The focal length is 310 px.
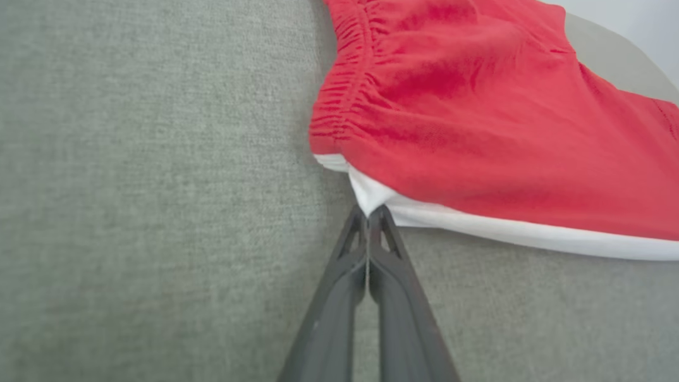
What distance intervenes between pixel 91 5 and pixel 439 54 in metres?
0.143

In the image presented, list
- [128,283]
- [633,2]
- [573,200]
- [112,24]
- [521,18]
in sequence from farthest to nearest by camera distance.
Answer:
[633,2] → [521,18] → [573,200] → [112,24] → [128,283]

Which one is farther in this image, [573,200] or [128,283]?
[573,200]

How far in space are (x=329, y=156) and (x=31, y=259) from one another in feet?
0.282

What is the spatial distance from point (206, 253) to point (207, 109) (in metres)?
0.051

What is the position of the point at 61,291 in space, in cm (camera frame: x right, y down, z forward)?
(-6.9, 2.5, 7.9)

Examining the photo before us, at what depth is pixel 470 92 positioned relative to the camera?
5.93 inches

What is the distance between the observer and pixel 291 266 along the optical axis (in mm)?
97

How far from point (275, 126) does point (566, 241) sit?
0.136 m

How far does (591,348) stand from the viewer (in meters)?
0.125

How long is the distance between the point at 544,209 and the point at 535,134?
0.043 m

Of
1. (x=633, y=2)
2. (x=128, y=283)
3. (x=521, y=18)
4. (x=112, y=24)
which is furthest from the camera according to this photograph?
(x=633, y=2)

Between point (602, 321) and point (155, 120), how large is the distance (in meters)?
0.204

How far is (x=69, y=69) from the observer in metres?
0.102

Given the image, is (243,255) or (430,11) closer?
(243,255)

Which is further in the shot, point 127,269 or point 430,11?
point 430,11

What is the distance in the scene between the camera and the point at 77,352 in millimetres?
75

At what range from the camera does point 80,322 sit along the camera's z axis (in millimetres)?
78

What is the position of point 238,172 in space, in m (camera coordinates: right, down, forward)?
(-0.033, -0.006, 0.103)

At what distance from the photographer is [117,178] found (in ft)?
0.303

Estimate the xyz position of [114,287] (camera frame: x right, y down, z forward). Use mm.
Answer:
(-58, 25, 82)

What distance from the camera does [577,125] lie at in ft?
0.554

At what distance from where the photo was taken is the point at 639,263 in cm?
15.6
